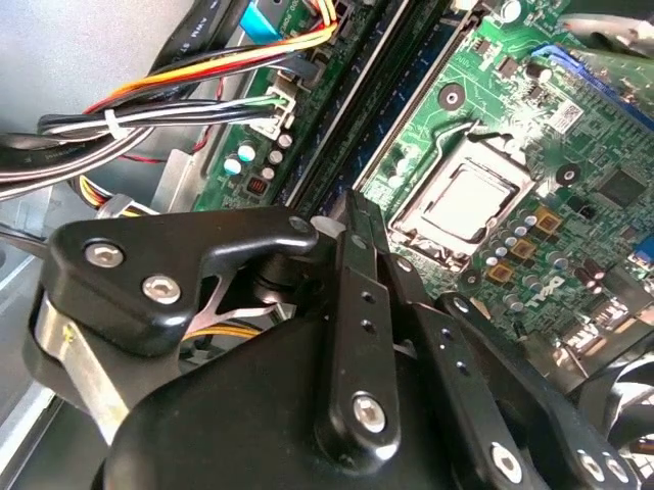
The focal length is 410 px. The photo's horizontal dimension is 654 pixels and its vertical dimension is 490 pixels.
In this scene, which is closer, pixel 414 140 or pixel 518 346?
pixel 414 140

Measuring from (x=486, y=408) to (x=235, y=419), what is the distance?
0.046 meters

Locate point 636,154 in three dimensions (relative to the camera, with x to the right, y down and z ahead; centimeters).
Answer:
(15.1, -4.2, 19.5)

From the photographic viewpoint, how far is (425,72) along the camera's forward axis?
15.5 centimetres

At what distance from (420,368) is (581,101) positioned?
162 mm

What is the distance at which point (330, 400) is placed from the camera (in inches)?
2.49

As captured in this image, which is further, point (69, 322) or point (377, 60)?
point (377, 60)

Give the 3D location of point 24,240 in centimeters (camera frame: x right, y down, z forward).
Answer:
(-10.6, 0.0, 14.0)

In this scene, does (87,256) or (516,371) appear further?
(516,371)

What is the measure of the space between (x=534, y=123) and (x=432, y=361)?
5.87 inches

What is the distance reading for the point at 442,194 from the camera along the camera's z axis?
7.85 inches

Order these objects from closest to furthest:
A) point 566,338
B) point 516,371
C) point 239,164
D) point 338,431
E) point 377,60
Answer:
point 338,431, point 516,371, point 377,60, point 239,164, point 566,338

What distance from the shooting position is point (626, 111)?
0.173 meters

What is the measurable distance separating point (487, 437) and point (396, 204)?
0.149 m

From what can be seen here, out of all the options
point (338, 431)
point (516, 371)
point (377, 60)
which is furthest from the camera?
point (377, 60)

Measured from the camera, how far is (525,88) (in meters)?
0.178

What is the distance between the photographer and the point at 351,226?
0.134m

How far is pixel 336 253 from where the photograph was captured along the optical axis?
0.115 m

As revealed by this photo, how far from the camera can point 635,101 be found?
159 mm

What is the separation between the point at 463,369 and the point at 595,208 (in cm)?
17.4

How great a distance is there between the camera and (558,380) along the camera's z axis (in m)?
0.236

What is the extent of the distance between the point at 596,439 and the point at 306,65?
0.442 feet

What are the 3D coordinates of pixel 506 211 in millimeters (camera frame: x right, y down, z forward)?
(91, -15, 204)
